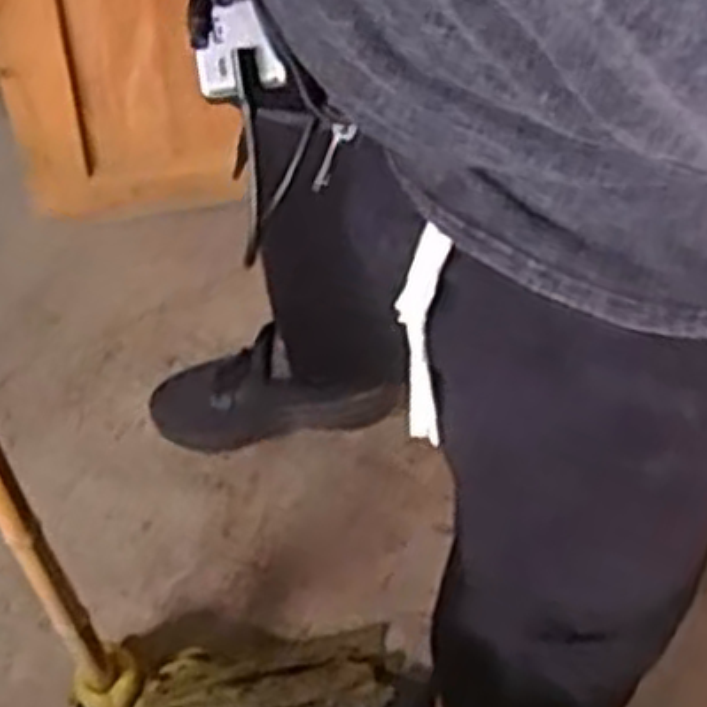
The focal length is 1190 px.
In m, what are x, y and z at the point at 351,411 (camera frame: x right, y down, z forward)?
(-0.005, 0.069, 1.476)

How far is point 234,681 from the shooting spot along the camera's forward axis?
1.251 meters

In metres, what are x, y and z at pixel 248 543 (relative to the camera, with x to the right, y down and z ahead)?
(-0.124, 0.216, 1.401)

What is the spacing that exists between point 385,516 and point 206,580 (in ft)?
0.731

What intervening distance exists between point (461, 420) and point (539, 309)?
107 millimetres

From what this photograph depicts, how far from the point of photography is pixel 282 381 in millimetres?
1385

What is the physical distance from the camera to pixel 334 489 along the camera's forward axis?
1.435 m

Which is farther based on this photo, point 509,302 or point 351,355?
point 351,355

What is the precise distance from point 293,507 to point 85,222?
0.548 m

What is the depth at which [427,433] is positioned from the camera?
0.727 meters

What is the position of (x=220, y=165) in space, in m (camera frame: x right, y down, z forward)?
(-0.193, -0.273, 1.703)

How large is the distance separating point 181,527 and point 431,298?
82.1 cm

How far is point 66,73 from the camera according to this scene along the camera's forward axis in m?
1.452

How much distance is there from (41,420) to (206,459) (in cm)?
22.2

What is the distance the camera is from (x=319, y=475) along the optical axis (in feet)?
4.747

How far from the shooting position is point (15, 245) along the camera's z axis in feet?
5.409

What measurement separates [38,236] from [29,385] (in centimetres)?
24.9

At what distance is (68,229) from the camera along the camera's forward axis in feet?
5.488

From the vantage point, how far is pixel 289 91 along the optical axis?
22.24 inches
